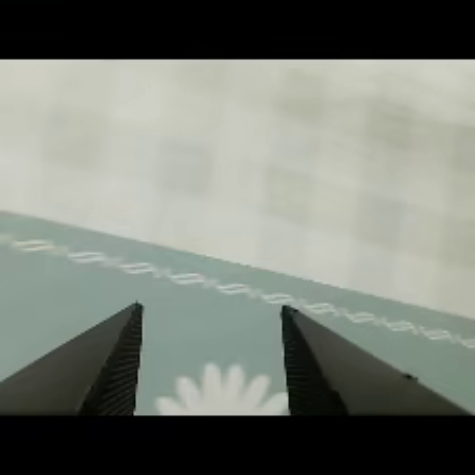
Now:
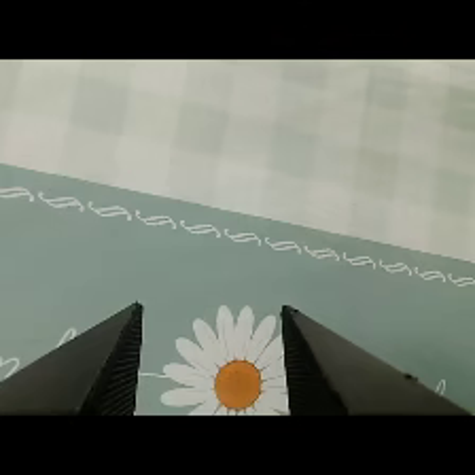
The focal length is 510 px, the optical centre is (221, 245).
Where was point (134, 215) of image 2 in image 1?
[112, 261]
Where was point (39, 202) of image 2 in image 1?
[10, 245]
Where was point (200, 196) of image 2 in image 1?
[187, 242]
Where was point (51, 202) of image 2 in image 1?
[22, 245]
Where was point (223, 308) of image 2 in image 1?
[207, 367]
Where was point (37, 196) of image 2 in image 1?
[5, 238]
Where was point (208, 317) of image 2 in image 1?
[190, 376]
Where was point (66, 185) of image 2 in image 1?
[39, 227]
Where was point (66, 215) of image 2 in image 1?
[37, 260]
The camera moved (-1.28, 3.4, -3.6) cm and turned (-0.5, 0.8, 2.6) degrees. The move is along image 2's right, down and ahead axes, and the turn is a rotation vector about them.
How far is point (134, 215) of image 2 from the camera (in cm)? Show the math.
Match in image 1: (112, 261)
Lens distortion: small
With the camera's turn undone = (112, 261) rotated by (0.5, -0.8, -2.6) degrees = (105, 262)
Parallax in y = 262 - 215 = 47 px
Pixels from centre = 262 - 245 = 17 px
Depth = (focal length * move down - pixels from centre * move ahead) / parallax = (510 * 3.4 - 17 * (-3.6)) / 47 = (1734 - (-61.2)) / 47 = 1795.2 / 47 = 38.2 cm
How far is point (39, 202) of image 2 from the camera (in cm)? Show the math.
Match in image 1: (10, 245)
Lens distortion: small
With the camera's turn undone = (10, 245) rotated by (0.5, -0.8, -2.6) degrees = (2, 250)
Parallax in y = 250 - 202 = 48 px
Pixels from centre = 250 - 245 = 5 px
Depth = (focal length * move down - pixels from centre * move ahead) / parallax = (510 * 3.4 - 5 * (-3.6)) / 48 = (1734 - (-18)) / 48 = 1752 / 48 = 36.5 cm
